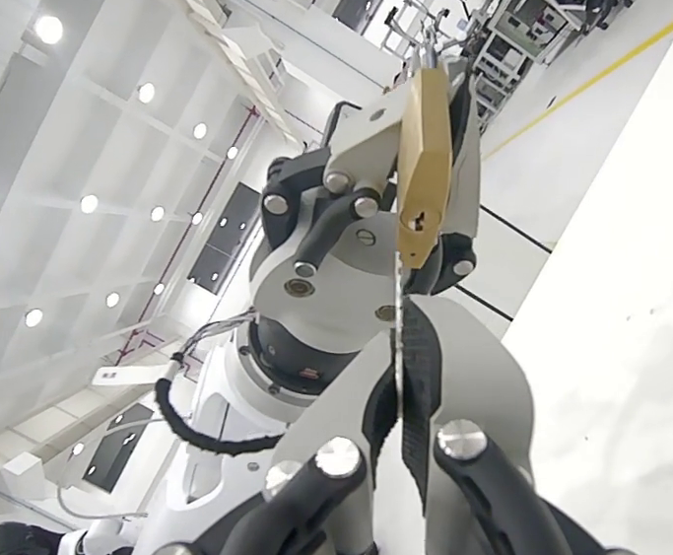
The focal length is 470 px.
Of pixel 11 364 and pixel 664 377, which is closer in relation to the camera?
pixel 664 377

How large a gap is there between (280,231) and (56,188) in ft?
17.790

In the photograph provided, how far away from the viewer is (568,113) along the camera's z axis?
3527mm

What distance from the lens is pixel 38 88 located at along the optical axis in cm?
420.1

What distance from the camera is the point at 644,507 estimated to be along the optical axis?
22.6 cm

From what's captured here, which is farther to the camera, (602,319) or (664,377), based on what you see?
(602,319)

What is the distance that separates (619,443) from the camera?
0.887 ft

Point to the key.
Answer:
(396, 297)

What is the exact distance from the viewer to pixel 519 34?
497.5cm

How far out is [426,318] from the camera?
0.110 meters

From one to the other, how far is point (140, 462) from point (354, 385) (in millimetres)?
6645

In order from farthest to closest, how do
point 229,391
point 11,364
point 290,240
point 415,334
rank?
point 11,364, point 229,391, point 290,240, point 415,334

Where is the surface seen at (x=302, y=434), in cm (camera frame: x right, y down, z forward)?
(-0.6, 3.1, 9.3)

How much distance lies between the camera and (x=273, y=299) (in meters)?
0.199

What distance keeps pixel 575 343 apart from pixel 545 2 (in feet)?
15.629

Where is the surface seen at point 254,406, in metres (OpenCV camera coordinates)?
(-0.042, 0.068, 0.252)

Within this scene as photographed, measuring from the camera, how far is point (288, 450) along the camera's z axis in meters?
0.090

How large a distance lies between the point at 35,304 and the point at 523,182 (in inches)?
199.08
